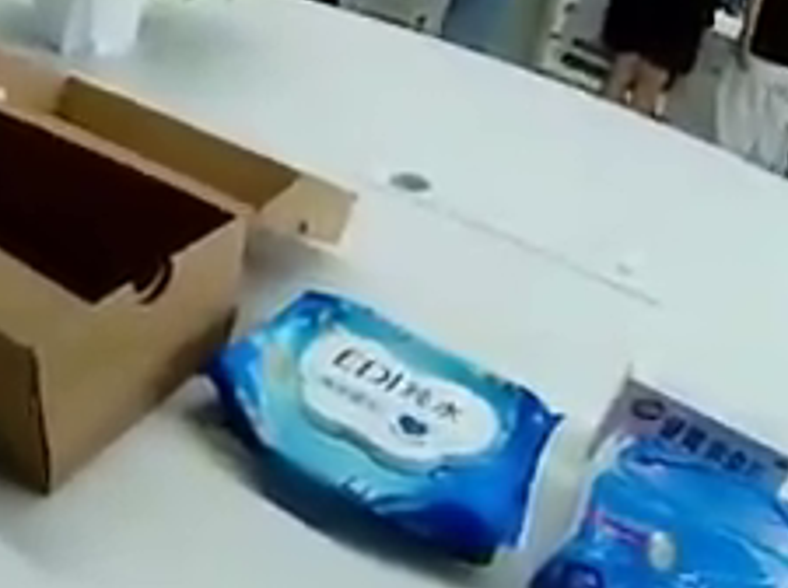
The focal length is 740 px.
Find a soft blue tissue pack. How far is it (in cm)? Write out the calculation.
Pixel: (362, 414)
Edges: (214, 360), (534, 477)
Span in pixels = √((534 - 214)² + (477 - 360)²) = 341 px
True span ≈ 16.9 cm
Distance = focal length · true span / span in pixels = 740 · 16.9 / 341 = 36.7 cm
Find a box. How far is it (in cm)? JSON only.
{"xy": [50, 288], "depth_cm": 45.1}
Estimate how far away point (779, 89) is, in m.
2.366
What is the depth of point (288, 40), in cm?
105.0
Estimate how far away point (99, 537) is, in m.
0.310
